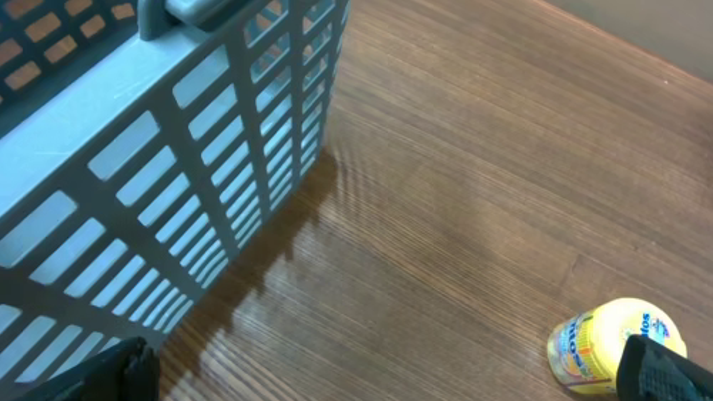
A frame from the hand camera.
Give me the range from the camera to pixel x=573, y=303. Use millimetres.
Approximately 381 millimetres.

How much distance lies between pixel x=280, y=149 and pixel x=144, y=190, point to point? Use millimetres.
Approximately 110 millimetres.

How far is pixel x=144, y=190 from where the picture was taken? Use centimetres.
Approximately 18.1 centimetres.

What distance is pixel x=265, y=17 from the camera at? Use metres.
Approximately 0.197 metres.

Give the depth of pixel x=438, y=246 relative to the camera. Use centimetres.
Approximately 39.7 centimetres.

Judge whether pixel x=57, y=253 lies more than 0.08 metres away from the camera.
Yes.

